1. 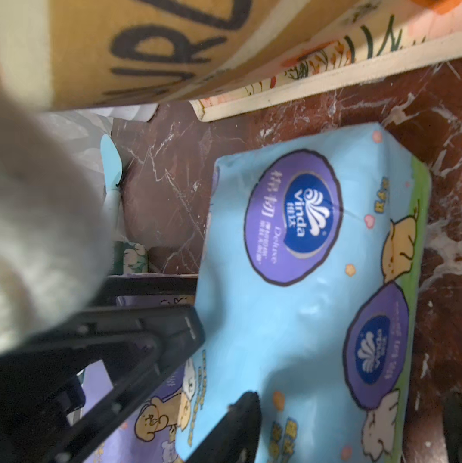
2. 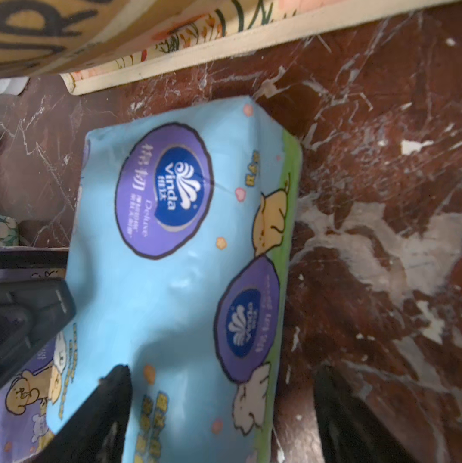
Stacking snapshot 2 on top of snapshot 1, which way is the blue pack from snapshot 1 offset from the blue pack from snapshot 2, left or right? right
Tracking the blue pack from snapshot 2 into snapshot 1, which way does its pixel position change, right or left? right
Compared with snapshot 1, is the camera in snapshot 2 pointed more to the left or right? right
